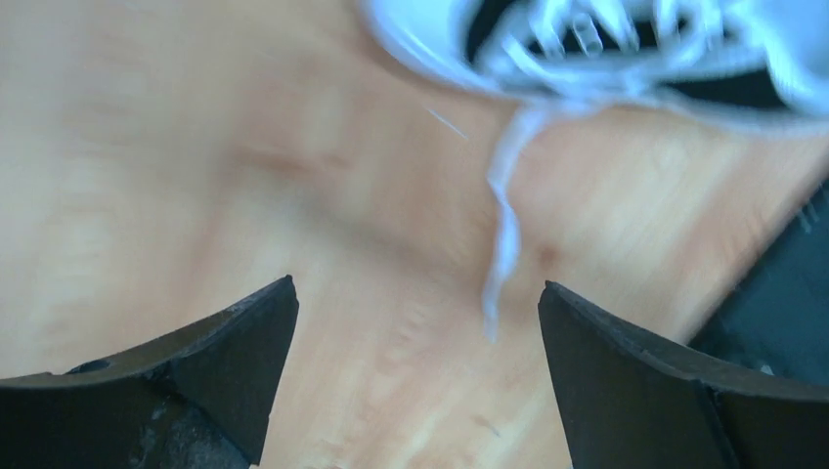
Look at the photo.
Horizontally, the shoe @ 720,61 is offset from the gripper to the right.
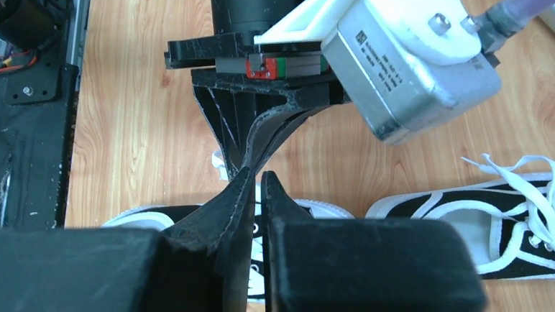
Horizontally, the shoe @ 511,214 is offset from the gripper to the right.
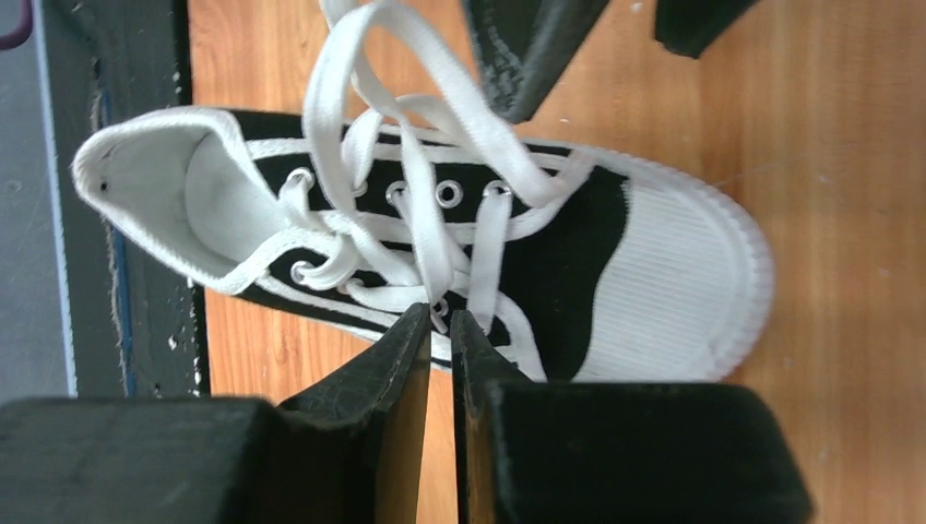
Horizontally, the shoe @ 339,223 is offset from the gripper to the left.
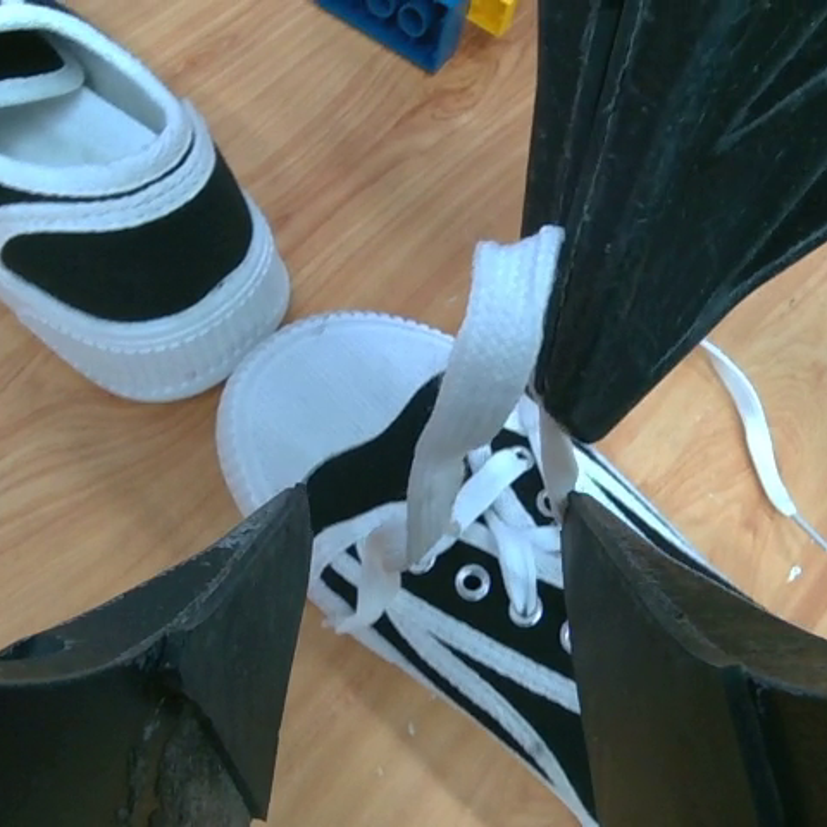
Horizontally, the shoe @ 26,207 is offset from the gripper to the left.
